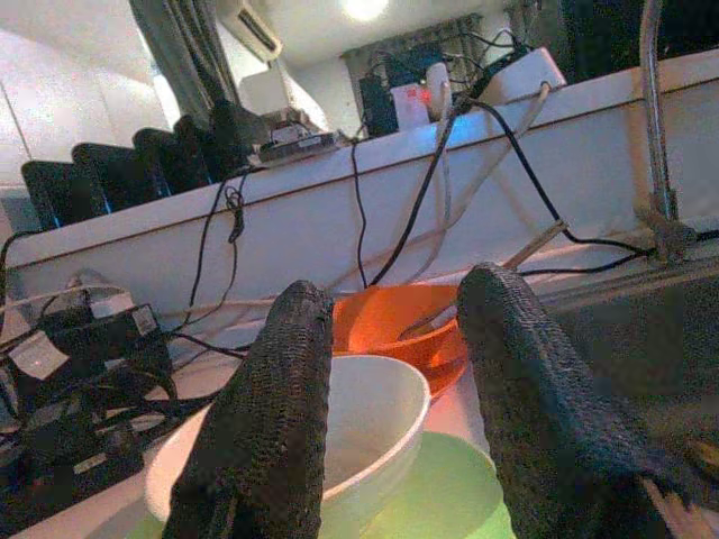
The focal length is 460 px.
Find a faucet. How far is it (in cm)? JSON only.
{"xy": [675, 236], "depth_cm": 51.4}
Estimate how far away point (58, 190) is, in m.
0.674
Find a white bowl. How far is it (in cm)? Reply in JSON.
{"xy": [380, 395], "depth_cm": 29.9}
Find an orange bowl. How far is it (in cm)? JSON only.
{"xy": [371, 319], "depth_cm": 52.4}
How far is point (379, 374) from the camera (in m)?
0.307
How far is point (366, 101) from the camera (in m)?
0.629
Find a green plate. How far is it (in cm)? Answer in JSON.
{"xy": [447, 499], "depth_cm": 26.2}
